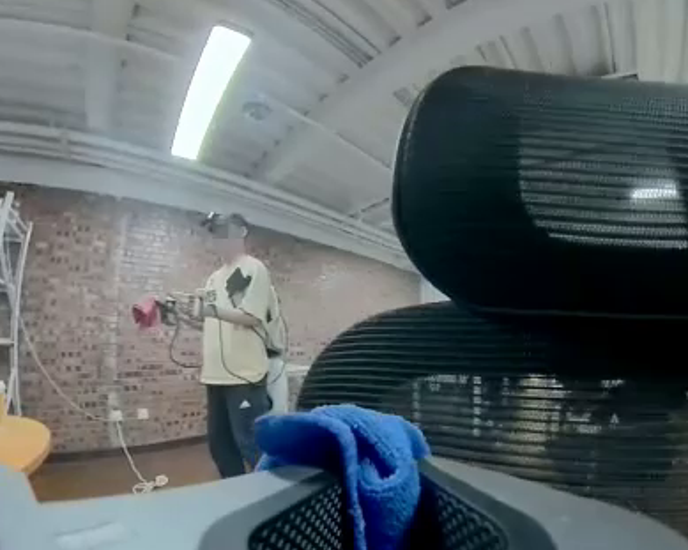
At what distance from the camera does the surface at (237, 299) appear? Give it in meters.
1.316 m
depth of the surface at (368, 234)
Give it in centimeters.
396.9 cm
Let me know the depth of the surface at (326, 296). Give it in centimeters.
375.7 cm
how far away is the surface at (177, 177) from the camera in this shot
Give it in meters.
2.457 m
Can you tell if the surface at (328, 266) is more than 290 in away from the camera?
no
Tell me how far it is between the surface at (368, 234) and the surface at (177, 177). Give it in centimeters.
251.1 cm
